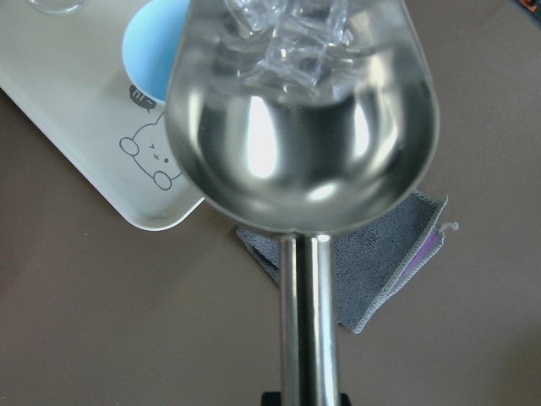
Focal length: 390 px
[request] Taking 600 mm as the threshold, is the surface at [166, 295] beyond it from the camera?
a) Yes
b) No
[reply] b)
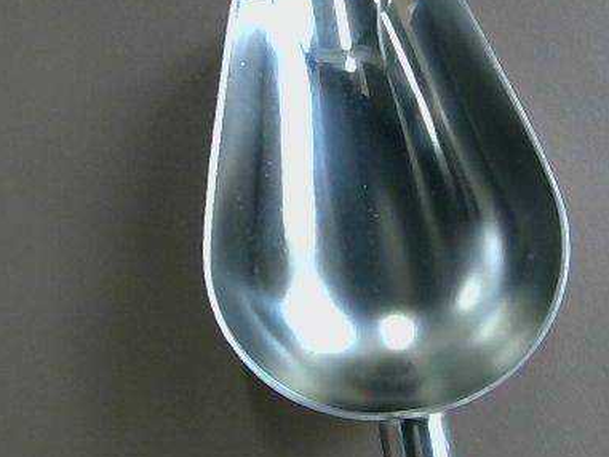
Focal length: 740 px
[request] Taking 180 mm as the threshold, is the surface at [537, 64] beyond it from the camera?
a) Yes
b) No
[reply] a)
